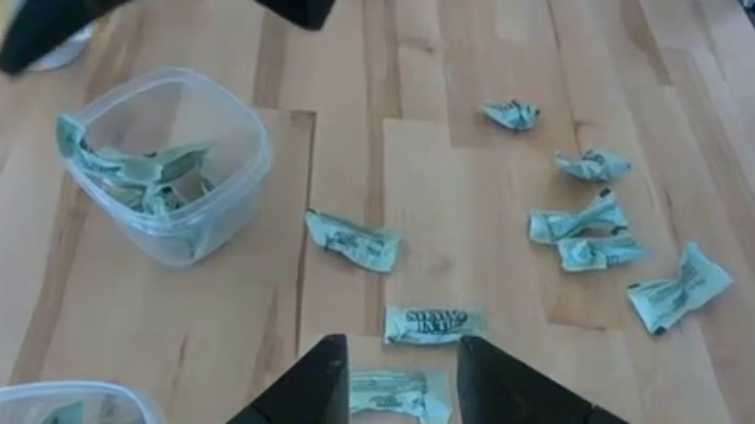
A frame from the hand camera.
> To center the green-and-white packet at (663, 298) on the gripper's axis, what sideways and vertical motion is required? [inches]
Right: 6.2 in, down: 2.5 in.
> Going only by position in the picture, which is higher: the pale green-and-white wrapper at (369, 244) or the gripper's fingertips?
The pale green-and-white wrapper at (369, 244).
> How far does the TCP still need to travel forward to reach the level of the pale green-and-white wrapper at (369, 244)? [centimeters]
18.4 cm.
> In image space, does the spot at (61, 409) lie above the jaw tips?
No.
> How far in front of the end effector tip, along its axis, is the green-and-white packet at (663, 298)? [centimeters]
17.7 cm.
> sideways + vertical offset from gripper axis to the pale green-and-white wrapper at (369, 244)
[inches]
Left: 0.2 in, down: 1.4 in.
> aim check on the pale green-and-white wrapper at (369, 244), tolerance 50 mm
Yes.
